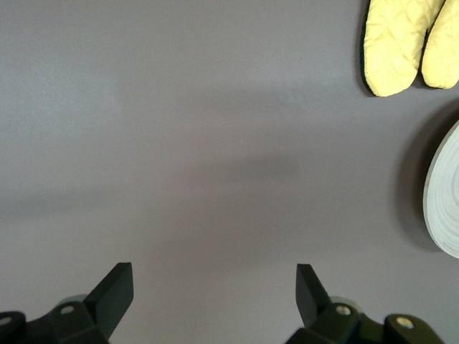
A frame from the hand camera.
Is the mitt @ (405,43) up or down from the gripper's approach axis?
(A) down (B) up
B
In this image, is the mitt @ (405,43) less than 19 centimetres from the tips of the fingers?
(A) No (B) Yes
A
